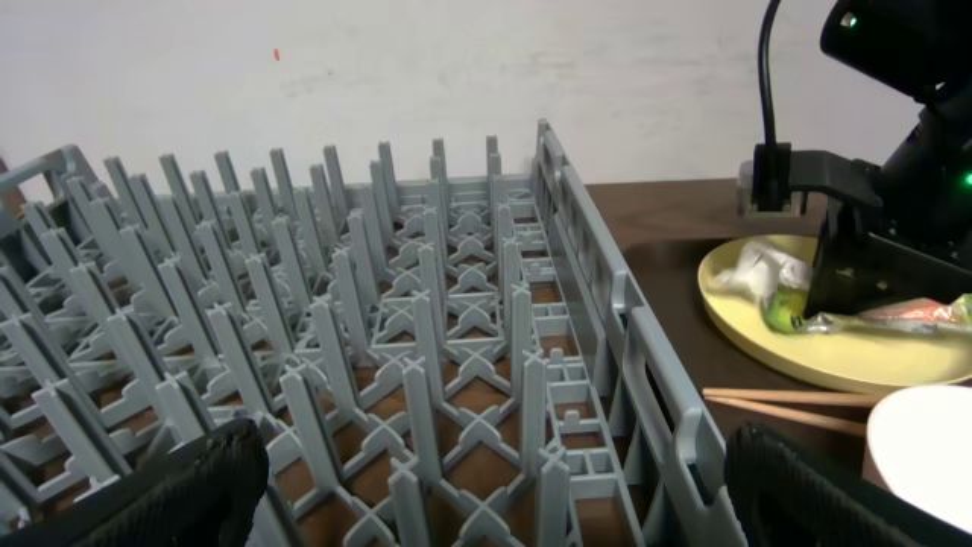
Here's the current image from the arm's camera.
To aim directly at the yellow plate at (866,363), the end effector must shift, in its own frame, down.
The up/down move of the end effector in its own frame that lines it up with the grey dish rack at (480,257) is 11 cm down.
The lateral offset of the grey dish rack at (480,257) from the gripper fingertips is 1 cm left.
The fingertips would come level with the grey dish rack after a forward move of 34 cm.
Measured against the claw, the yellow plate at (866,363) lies right.
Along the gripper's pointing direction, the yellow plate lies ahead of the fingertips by 20 cm.
